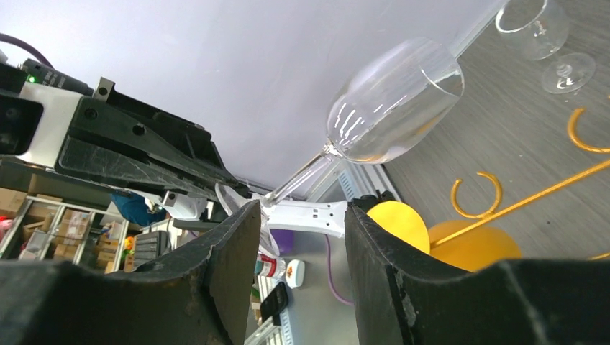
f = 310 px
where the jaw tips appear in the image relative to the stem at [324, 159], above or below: Below.
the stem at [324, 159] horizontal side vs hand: Right.
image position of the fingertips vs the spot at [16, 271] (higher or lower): Higher.
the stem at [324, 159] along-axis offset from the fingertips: 6.7 centimeters.
